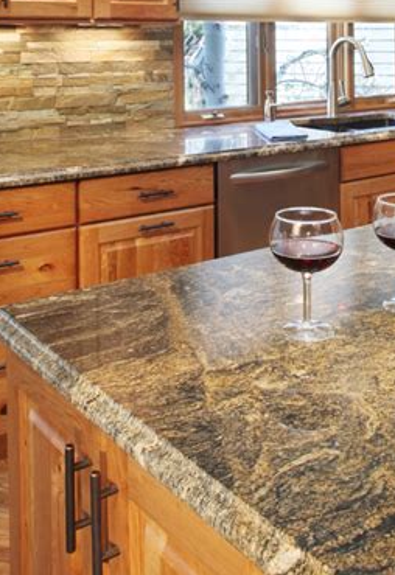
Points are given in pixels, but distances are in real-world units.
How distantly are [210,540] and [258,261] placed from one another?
3.12 ft

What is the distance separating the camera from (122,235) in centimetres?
322

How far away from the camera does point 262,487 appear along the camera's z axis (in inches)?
35.6

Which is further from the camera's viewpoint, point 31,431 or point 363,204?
point 363,204

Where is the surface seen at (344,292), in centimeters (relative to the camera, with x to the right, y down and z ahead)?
(26, 1, 160)

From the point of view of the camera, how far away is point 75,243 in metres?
3.10

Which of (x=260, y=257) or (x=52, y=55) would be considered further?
(x=52, y=55)

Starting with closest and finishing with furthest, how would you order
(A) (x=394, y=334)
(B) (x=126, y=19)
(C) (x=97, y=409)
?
1. (C) (x=97, y=409)
2. (A) (x=394, y=334)
3. (B) (x=126, y=19)

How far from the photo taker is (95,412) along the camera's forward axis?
1.12 metres

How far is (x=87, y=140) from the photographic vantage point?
386 centimetres

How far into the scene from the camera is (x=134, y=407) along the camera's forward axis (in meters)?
1.10

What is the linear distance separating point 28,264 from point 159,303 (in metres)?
1.55

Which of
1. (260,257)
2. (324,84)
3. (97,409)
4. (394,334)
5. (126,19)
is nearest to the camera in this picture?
(97,409)

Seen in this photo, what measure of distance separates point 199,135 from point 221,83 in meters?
0.57

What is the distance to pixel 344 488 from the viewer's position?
90cm

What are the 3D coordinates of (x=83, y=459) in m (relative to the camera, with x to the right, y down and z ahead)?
(-0.15, 0.22, 1.20)

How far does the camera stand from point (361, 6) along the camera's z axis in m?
4.85

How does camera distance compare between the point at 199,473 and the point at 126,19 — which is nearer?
the point at 199,473

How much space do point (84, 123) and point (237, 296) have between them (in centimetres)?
248

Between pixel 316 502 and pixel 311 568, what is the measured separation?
0.34 ft

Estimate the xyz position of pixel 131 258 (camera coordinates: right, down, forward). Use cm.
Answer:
(-23, -10, 326)

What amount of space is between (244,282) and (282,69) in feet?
10.3

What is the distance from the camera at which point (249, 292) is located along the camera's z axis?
161 cm
